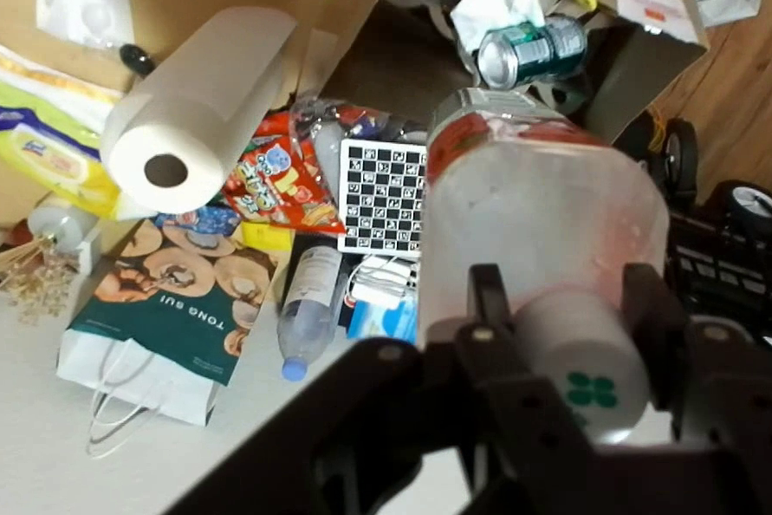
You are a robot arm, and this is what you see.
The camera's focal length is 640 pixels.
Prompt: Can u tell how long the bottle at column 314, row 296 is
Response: About 20.7 centimeters

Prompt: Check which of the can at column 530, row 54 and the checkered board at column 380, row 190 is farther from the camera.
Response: The checkered board

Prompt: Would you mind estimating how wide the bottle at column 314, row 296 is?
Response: About 7.8 centimeters

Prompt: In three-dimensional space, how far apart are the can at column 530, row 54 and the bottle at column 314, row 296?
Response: About 47.7 centimeters

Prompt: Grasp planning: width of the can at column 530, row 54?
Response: About 5.5 centimeters

